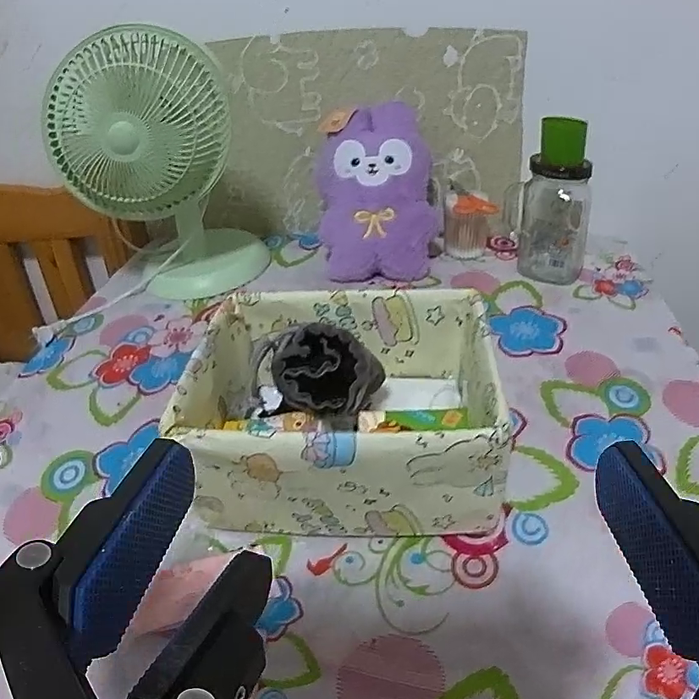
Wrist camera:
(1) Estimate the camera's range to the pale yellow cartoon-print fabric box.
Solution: Approx. 10.9 inches
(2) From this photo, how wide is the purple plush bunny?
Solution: Approx. 4.9 inches
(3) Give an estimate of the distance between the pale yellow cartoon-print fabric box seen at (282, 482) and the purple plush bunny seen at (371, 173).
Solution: Approx. 15.7 inches
